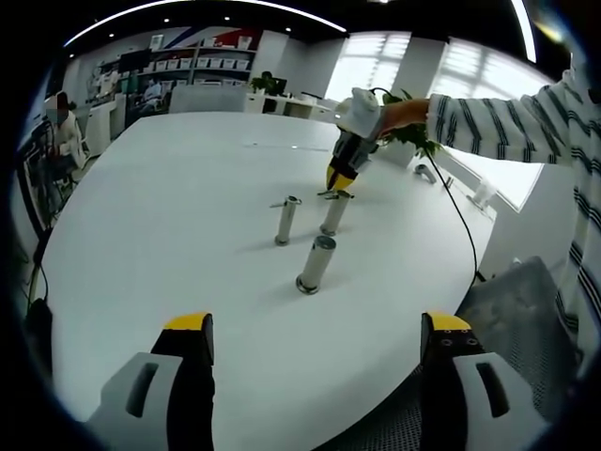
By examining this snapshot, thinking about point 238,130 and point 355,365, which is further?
point 238,130

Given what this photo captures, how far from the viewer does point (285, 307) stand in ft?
0.595

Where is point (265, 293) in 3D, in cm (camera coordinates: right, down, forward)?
(-4.8, 6.4, 18.7)

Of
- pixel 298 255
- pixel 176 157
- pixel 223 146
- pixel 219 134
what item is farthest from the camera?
pixel 219 134

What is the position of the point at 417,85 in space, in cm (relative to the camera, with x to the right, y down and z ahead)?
(143.9, -199.7, 195.3)

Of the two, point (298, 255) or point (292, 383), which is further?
point (298, 255)

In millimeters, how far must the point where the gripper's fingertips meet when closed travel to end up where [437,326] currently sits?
71

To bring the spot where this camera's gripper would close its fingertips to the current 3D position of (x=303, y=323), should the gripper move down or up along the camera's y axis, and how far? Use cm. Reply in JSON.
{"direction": "down", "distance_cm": 3.1}

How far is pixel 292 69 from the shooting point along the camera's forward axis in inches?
154.80

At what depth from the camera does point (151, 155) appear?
327 mm

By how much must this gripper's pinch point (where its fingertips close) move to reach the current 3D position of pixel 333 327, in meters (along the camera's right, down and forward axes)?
(0.016, 0.037, 0.063)

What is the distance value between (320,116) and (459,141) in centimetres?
318.8

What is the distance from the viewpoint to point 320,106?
2894 mm

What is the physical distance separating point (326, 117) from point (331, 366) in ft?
11.399

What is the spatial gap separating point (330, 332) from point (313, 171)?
0.368 metres

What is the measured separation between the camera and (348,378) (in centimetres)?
13.9

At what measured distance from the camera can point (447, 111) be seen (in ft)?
0.761

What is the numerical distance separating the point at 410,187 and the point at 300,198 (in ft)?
1.513

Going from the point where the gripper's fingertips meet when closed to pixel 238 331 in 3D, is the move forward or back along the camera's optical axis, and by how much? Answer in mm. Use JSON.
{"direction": "forward", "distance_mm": 33}

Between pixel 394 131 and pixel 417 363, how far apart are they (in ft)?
2.764

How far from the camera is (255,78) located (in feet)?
8.163

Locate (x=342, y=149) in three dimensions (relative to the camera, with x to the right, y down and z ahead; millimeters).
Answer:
(53, -148, 347)

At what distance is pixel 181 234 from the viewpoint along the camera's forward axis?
20.7cm

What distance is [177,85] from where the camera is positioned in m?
2.792

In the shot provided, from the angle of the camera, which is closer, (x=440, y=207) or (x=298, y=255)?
(x=298, y=255)

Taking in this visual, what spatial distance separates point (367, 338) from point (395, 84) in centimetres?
328.4

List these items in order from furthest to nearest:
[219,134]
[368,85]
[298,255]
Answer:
1. [368,85]
2. [219,134]
3. [298,255]
